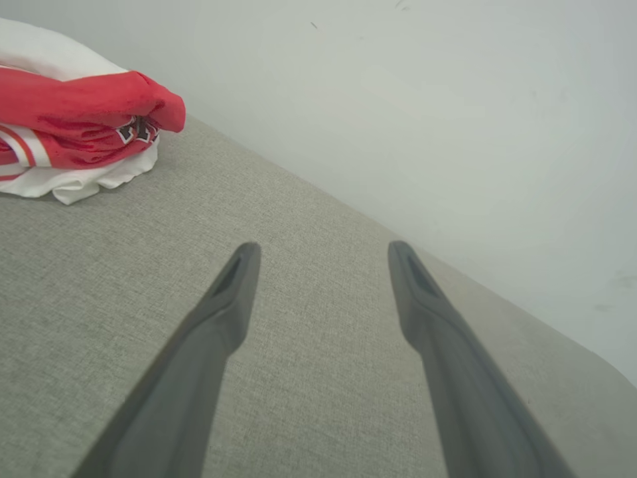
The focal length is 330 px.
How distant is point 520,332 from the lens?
444 mm

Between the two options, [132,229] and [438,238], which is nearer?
[132,229]

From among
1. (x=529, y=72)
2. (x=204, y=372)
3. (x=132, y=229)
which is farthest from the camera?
(x=529, y=72)

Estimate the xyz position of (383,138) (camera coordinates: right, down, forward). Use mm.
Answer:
(124, -191, 600)

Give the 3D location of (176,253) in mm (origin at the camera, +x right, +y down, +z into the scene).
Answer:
(-110, 12, 256)

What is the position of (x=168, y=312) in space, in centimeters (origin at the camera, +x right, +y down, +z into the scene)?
(-10.0, 4.9, 22.1)

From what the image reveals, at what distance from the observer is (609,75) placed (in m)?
0.48

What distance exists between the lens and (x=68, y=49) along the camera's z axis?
255mm

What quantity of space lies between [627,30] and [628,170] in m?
0.25

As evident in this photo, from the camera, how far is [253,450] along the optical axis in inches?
7.47

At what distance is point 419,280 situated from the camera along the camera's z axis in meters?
0.09

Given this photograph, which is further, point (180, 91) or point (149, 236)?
point (180, 91)

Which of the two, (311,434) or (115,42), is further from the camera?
(115,42)

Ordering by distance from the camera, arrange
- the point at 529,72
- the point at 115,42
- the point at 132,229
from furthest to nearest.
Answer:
the point at 115,42 → the point at 529,72 → the point at 132,229

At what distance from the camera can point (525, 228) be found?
0.65 meters

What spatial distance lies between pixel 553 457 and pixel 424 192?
25.09 inches

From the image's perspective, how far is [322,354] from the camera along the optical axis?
0.25 m

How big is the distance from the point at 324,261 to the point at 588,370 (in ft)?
1.59

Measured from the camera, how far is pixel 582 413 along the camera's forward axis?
14.65 inches

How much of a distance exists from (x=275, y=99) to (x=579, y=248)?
27.67 inches

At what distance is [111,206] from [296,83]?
42.4 cm

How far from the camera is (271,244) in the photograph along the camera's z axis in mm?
315

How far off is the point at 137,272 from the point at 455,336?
22.4cm
